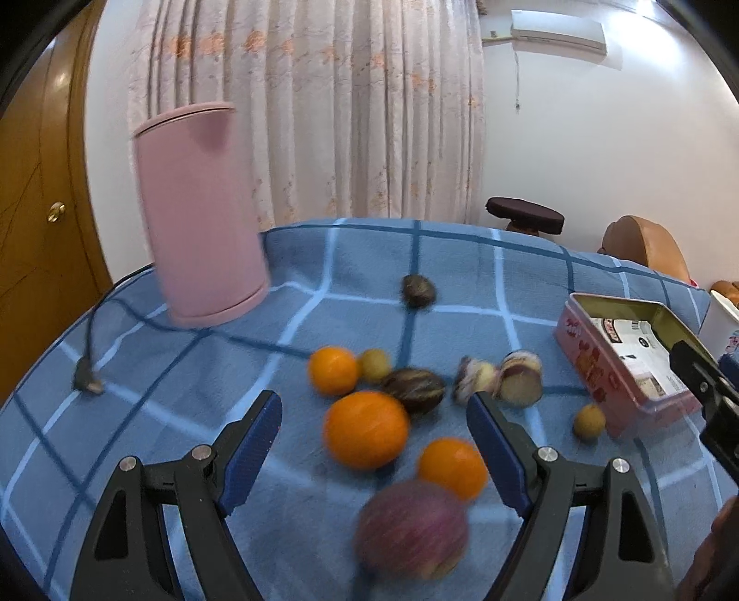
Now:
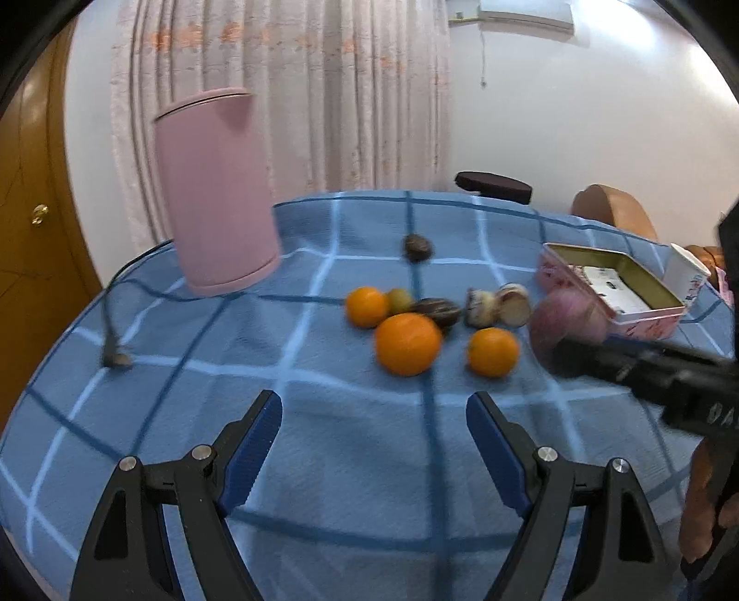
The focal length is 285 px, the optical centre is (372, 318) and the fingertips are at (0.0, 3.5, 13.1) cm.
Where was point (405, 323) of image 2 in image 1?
[362, 409]
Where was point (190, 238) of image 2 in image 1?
[170, 263]
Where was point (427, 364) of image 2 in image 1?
[385, 460]
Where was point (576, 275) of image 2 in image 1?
[603, 335]
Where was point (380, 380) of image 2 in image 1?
[328, 468]
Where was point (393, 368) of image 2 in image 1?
[343, 459]
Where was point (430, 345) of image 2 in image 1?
[390, 438]
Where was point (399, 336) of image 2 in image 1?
[351, 425]
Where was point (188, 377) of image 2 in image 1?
[142, 421]
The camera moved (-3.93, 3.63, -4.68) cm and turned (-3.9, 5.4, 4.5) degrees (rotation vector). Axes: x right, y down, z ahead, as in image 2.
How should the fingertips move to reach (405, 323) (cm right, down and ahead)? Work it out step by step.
Same point in image 1: (362, 409)
Lens distortion: small
With the camera's turn undone = (362, 409) rotated by (3.9, -5.4, -4.5) degrees = (342, 390)
Disparity in y = 390 - 323 = 67 px
Pixels from centre = 390 - 318 = 72 px
Depth = (focal length * move down - pixels from centre * move ahead) / disparity = (285 * 3.63 - 72 * (-4.68)) / 67 = (1034.55 - (-336.96)) / 67 = 1371.51 / 67 = 20.5 cm
Right of the camera = (x - centre x) * depth / focal length = (405 - 372) * 20.5 / 285 = 2.4 cm
Down from the camera = (y - centre y) * depth / focal length = (323 - 318) * 20.5 / 285 = 0.4 cm
Offset = (right, down, depth) - fingertips = (2.4, 0.4, 20.5) - (0.0, 3.5, 13.1) = (2.4, -3.1, 7.4) cm
Would closing now pinch that exact spot? no
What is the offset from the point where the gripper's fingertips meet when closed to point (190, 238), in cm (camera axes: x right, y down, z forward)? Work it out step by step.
Same point in image 1: (170, 263)
Lens distortion: too large to triangulate
Depth by eye ~ 25.3 cm
Right of the camera ~ -19.5 cm
Down from the camera ~ -8.6 cm
Offset = (right, down, depth) - fingertips = (-19.5, -8.6, 25.3) - (0.0, 3.5, 13.1) = (-19.5, -12.1, 12.2) cm
Would closing now pinch that exact spot? no
